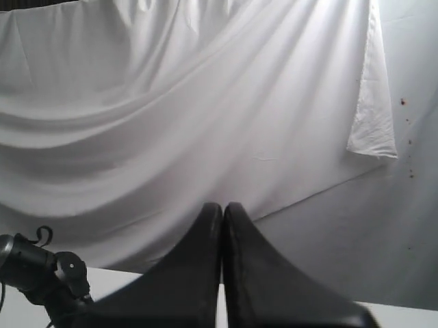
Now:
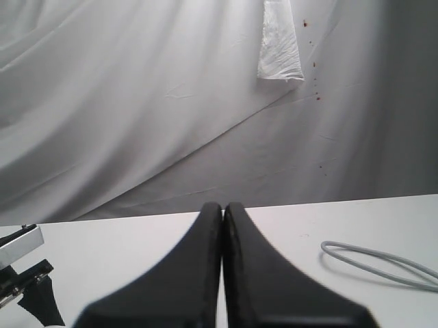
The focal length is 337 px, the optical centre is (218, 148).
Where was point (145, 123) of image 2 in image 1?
[230, 180]
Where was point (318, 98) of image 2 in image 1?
[412, 176]
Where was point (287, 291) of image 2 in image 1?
on the gripper
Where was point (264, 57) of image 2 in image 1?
[356, 132]
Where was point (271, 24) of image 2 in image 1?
[366, 102]
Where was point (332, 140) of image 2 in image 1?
[425, 223]
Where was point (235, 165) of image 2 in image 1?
[315, 233]
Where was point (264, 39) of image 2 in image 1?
[357, 115]
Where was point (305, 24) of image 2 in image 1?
[403, 103]
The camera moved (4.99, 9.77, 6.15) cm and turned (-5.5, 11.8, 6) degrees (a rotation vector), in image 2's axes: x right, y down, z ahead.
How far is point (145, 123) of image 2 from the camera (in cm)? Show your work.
Match in image 1: (230, 180)
Lens distortion: small
Without the rotation = (230, 180) rotated by (5.5, -11.8, -6) degrees = (162, 150)
Parallax in y = 150 - 123 = 27 px
Pixels from centre = 150 - 148 = 2 px
Depth = (focal length · move down - pixels from centre · move ahead) / parallax = (337 · 9.77 - 2 · 6.15) / 27 = (3292.49 - 12.3) / 27 = 3280.19 / 27 = 121.5 cm
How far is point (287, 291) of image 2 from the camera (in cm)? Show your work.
Match in image 1: it moves with the camera, so can't triangulate
Estimated depth ≈ 6.3 cm
